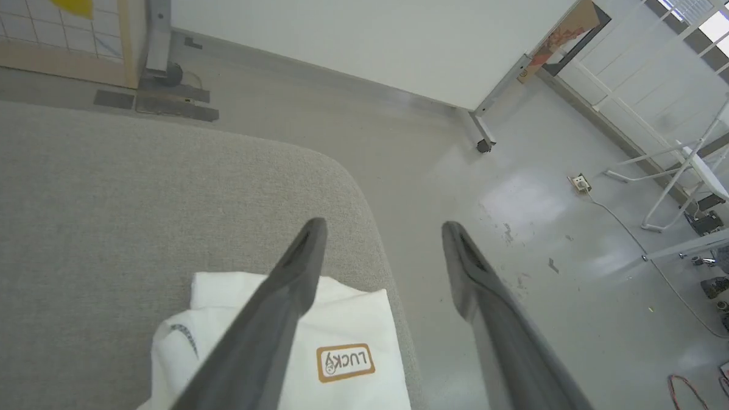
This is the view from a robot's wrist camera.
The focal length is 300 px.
Prompt: How far is the point at column 357, row 11 from me, looking through this camera? Reply in plain English.
Response: Its depth is about 844 mm.

Prompt: please estimate depth for the bench near column 103, row 194
Reply in plain English.
Response: Somewhere near 236 mm.

Prompt: How far away does the point at column 622, row 55 sit from the point where this was shot? Reply in plain English.
Response: Close to 2459 mm.

Prompt: Estimate the true distance between the point at column 559, row 323 and the bench near column 103, row 194. Reply in plain English.
Response: They're about 1216 mm apart.

Prompt: distance the point at column 407, row 113 and the point at column 622, row 55
Reply in plain English.
Response: Looks like 2560 mm.

Prompt: Which is farther away in this picture, the point at column 559, row 323 or the point at column 447, row 124? Reply in plain English.
Response: The more distant is the point at column 447, row 124.

Prompt: Looking at this photo, is the point at column 407, row 113 farther from the camera than the point at column 477, row 53?
Response: yes

Prompt: Judging from the image, how far is the point at column 261, row 11 from the point at column 447, row 124? Reply in plain English.
Response: 908 mm or so.

